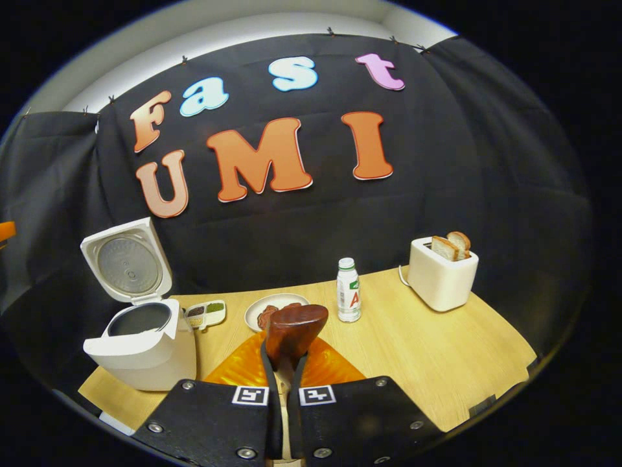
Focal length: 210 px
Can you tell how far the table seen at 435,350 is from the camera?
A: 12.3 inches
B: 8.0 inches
A: 12.3 inches
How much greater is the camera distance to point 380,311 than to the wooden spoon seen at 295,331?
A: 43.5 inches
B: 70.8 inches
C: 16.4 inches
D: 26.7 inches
C: 16.4 inches
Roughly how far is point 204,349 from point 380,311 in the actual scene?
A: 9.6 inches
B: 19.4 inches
B: 19.4 inches
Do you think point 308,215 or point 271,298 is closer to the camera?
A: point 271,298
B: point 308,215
A: point 271,298
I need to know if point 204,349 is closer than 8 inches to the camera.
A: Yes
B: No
B: No
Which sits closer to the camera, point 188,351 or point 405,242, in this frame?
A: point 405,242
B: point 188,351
B: point 188,351
